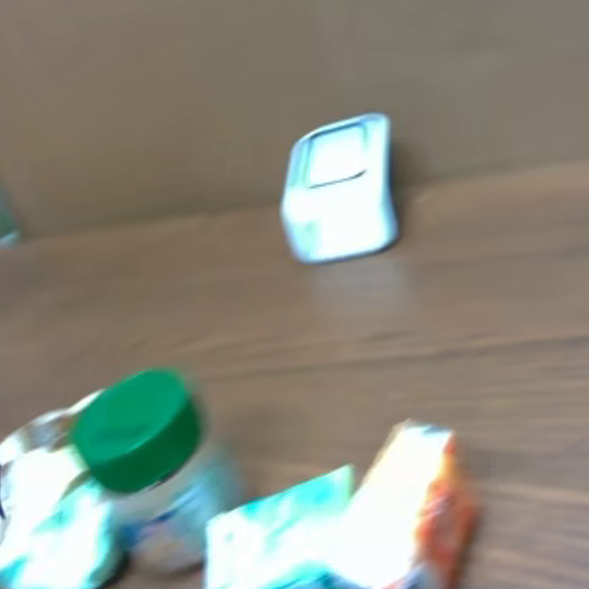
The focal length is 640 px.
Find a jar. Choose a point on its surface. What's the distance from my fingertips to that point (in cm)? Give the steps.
Where the fingertips would meet: at (303, 473), depth ≈ 9.5 cm
Jar: at (142, 436), depth ≈ 29.1 cm
Ahead = object depth - fingertip depth = 29.1 - 9.5 = 19.6 cm
Right of the fingertips ≈ -7.4 cm
Down from the fingertips ≈ 5.5 cm
Distance = √(ahead² + right² + down²) = √(19.6² + (-7.4)² + 5.5²) = 21.7 cm
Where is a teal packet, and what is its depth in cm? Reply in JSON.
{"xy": [267, 536], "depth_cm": 28.0}
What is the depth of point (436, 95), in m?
0.620
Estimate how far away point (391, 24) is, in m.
0.604
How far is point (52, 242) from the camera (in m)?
0.958
